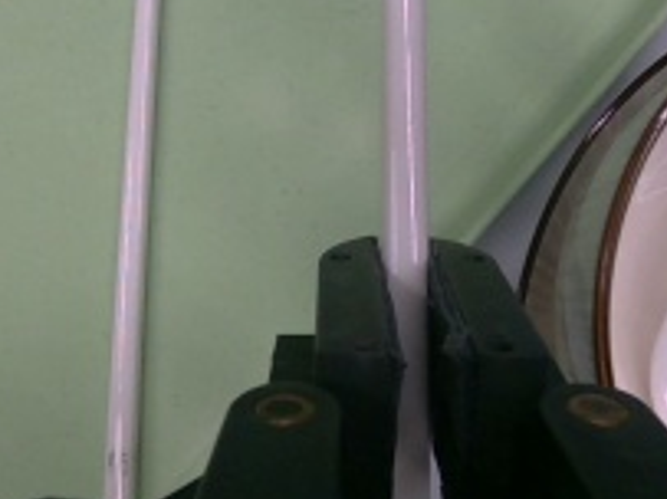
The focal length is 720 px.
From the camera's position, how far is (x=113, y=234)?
0.17m

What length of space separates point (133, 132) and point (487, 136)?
87 millimetres

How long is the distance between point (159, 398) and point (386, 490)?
0.354ft

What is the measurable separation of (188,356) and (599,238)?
0.10 metres

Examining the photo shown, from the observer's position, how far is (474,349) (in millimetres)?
75

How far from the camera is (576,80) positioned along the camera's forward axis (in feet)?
0.59

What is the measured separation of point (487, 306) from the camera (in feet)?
0.27

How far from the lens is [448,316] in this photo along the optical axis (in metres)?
0.08

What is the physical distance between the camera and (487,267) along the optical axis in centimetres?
9.4

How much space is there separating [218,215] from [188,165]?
14 millimetres

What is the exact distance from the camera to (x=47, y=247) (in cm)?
17.3

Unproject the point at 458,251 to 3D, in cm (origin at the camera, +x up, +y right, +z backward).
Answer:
(0.0, 1.7, -9.8)

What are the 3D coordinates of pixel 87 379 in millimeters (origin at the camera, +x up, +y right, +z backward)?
(-31, -59, -172)

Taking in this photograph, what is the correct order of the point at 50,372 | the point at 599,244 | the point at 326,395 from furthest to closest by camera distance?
the point at 50,372 > the point at 599,244 > the point at 326,395

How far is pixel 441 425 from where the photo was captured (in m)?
0.08

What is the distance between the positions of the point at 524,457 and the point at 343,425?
0.02 meters

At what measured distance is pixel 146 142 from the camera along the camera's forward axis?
0.573 ft

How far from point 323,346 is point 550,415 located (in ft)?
0.08

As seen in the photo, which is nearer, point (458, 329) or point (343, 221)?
point (458, 329)

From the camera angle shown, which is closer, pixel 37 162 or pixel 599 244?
pixel 599 244

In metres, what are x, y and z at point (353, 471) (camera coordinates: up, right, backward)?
(-0.023, 0.002, -0.075)

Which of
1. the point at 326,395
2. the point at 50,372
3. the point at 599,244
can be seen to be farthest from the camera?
the point at 50,372
